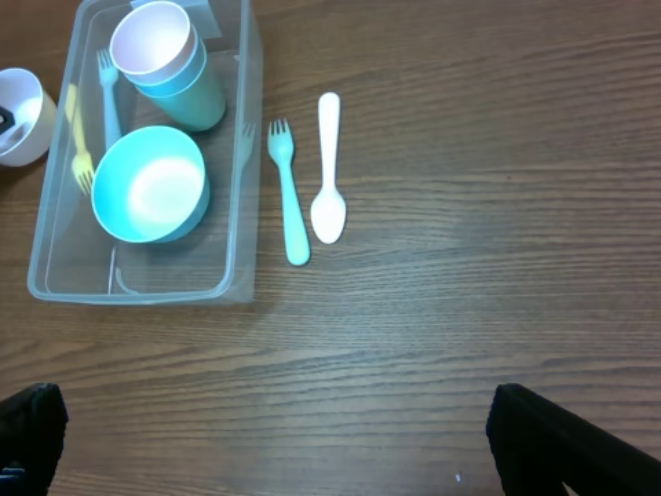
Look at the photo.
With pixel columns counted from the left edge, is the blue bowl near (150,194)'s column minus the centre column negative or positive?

negative

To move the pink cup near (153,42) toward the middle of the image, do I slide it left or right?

right

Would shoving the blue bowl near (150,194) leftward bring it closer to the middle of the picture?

no

